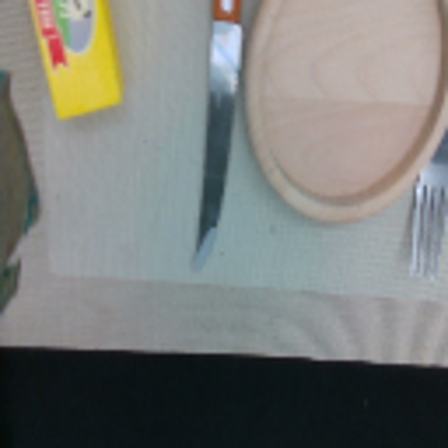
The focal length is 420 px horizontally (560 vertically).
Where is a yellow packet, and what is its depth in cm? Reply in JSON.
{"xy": [78, 43], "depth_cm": 23.1}
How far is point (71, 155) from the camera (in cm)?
26.8
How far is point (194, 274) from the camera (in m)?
0.291
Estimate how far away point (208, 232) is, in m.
0.279
